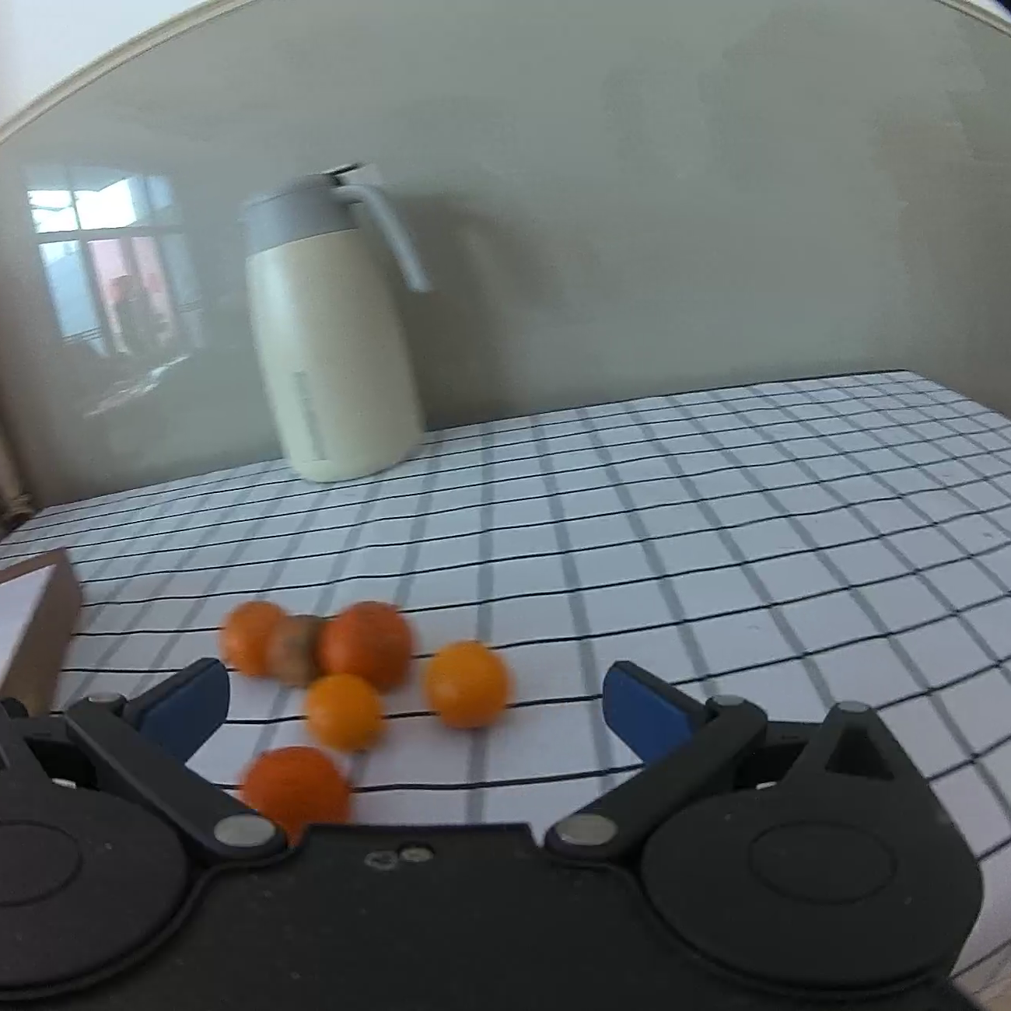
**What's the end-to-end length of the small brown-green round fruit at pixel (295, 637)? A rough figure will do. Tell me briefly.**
It's about 33 mm long.

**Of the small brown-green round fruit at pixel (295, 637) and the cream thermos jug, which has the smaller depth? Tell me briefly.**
The small brown-green round fruit, I think.

